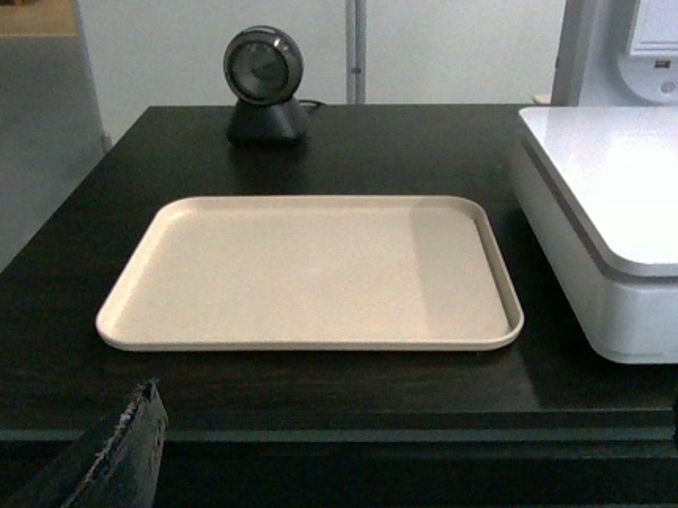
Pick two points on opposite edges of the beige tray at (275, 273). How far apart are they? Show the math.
Physical size: about 30.0 cm
Edges: (123, 273), (505, 273)
Apparent size = 505 - 123 = 382 px
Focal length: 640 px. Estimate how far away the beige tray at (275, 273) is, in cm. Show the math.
Depth = focal length * physical size / apparent size = 640 * 30.0 / 382 = 50.3 cm
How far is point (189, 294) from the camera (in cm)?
49.0
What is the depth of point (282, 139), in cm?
74.7
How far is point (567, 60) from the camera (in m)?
0.693
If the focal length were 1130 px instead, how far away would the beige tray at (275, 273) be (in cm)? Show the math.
Depth = focal length * physical size / apparent size = 1130 * 30.0 / 382 = 88.7 cm
